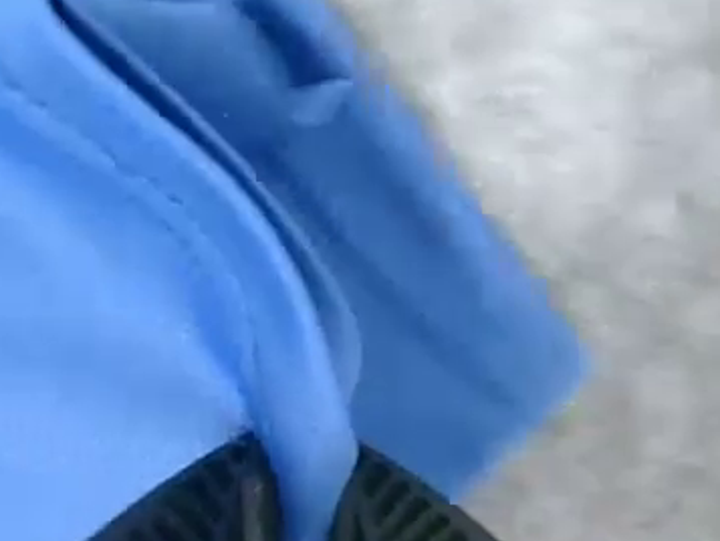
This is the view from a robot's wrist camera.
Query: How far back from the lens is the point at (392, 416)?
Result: 152 mm.
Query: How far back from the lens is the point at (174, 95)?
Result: 129 mm.
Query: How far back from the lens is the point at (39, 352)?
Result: 141 mm.
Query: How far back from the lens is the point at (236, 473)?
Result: 122 mm.
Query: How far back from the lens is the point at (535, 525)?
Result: 173 mm.
